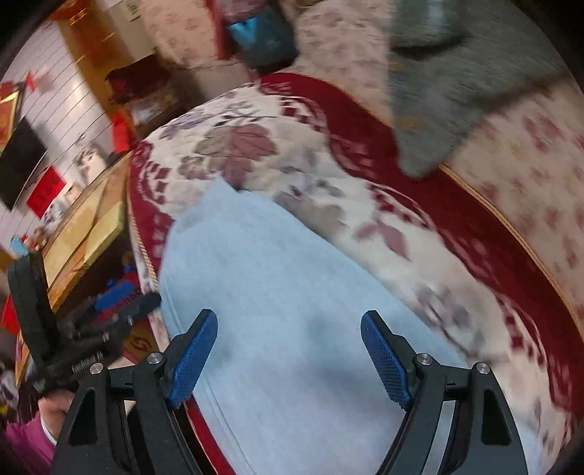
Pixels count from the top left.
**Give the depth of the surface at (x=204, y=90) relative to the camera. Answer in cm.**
Approximately 101.7 cm

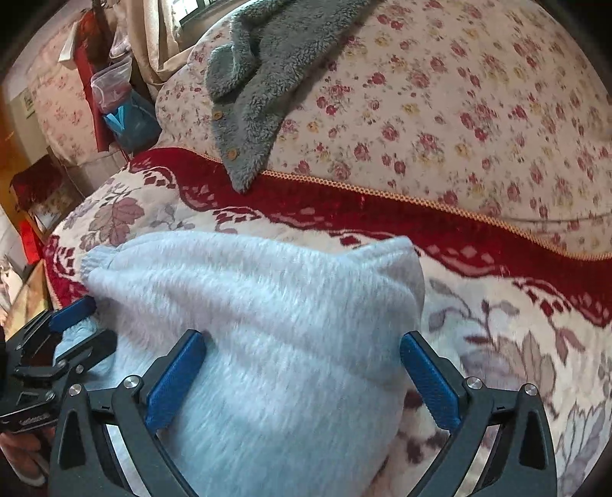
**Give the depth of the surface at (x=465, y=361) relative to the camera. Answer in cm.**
Approximately 16.2 cm

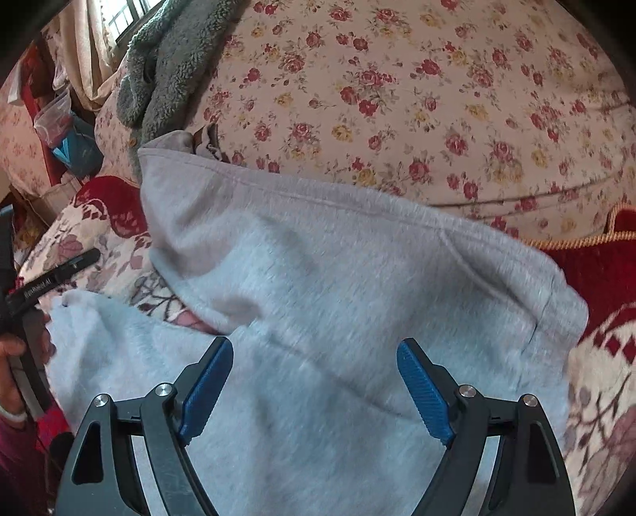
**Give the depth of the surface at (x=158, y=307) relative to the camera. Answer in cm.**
Approximately 26.8 cm

